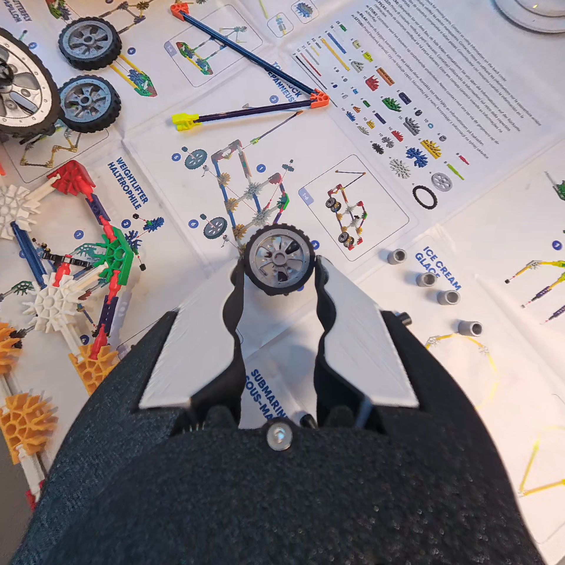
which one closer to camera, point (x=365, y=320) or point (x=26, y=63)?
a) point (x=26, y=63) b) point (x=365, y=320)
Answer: b) point (x=365, y=320)
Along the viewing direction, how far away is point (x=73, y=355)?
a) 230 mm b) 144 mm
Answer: b) 144 mm
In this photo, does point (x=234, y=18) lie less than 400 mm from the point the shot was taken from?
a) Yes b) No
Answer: a) Yes
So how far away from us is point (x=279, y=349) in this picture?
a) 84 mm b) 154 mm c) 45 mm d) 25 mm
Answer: b) 154 mm
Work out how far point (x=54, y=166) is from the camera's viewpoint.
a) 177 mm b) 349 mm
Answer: a) 177 mm
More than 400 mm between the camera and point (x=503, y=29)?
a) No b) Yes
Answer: a) No
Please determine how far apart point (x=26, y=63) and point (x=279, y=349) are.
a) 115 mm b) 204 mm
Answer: b) 204 mm
